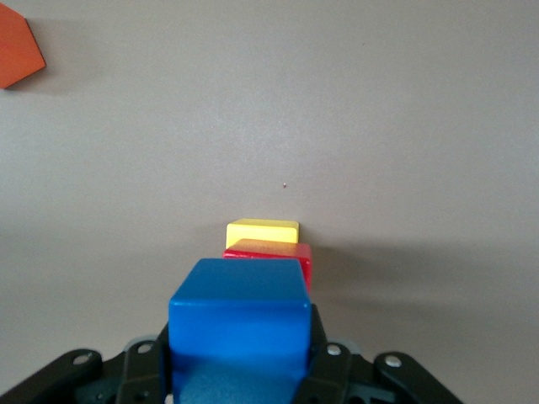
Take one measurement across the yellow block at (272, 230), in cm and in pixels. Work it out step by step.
True span ≈ 5.0 cm
Edges: (226, 234), (298, 228)
Span in the image = √((298 − 226)² + (234 − 228)²) = 72 px
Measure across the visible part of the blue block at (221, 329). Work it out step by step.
True span ≈ 5.0 cm
Edges: (169, 329), (309, 330)
Span in the image = √((309 − 169)² + (330 − 329)²) = 140 px
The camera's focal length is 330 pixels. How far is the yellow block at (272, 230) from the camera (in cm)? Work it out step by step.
Distance = focal length × true span ÷ span in the image = 330 × 5.0 ÷ 72 = 22.9 cm
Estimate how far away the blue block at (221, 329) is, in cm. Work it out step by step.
Distance = focal length × true span ÷ span in the image = 330 × 5.0 ÷ 140 = 11.8 cm
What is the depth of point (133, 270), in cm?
29.1
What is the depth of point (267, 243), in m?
0.21
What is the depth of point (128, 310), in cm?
29.3
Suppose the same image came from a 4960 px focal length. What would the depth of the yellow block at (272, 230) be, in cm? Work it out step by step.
Distance = focal length × true span ÷ span in the image = 4960 × 5.0 ÷ 72 = 344.4 cm
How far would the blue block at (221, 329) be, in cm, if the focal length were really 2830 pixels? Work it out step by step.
Distance = focal length × true span ÷ span in the image = 2830 × 5.0 ÷ 140 = 101.1 cm
